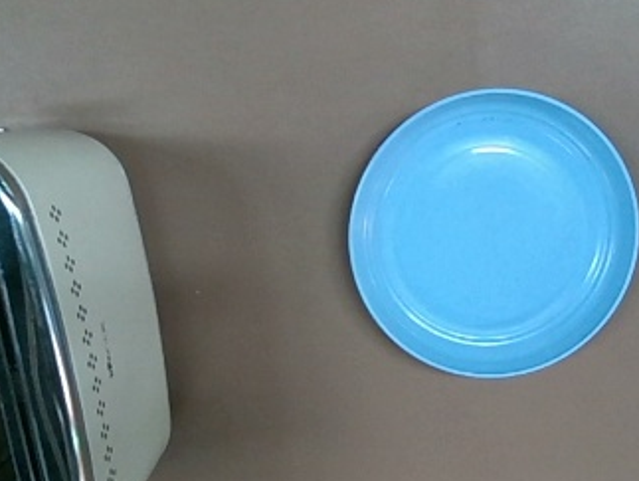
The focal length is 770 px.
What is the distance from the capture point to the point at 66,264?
399mm

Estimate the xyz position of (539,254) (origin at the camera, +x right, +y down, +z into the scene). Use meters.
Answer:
(0.155, 0.010, 0.531)

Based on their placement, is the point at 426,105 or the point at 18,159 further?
the point at 426,105

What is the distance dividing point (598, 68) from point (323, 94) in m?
0.19

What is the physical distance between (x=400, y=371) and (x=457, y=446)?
7.4 centimetres

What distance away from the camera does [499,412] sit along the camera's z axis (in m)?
0.56

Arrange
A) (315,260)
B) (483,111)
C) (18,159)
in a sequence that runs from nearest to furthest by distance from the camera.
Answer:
1. (18,159)
2. (483,111)
3. (315,260)

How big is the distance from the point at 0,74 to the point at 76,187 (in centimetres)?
15.1

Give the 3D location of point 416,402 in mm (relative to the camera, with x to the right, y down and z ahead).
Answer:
(72, 121, 561)

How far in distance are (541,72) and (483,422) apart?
0.841ft

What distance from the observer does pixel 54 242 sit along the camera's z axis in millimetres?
391

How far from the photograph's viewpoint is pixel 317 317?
0.55 m

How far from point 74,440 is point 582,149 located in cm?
36.5

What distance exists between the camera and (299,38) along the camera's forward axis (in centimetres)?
52.6

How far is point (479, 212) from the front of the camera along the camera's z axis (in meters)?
0.53

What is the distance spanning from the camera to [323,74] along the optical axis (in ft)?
1.73

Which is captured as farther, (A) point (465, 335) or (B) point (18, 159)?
(A) point (465, 335)

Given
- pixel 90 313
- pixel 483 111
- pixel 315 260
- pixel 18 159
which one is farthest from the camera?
pixel 315 260

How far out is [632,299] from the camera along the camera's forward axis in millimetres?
542

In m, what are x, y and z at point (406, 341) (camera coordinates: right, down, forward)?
(0.062, 0.072, 0.536)

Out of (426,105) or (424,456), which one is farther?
(424,456)

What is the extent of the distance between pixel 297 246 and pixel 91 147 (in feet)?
0.49

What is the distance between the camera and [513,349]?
1.766 ft
